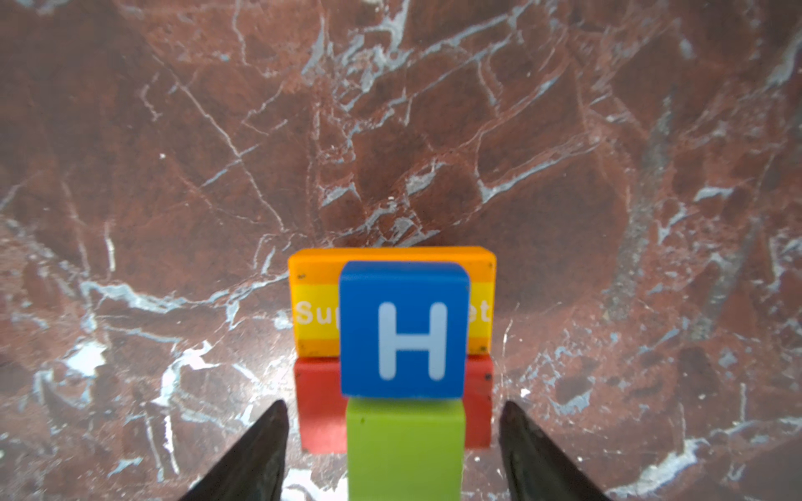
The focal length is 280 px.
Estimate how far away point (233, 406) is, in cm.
13.8
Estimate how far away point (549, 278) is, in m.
0.124
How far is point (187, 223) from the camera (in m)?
0.121
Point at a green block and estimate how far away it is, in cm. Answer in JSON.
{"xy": [405, 435], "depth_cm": 6.8}
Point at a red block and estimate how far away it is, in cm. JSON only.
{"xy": [321, 401], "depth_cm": 8.5}
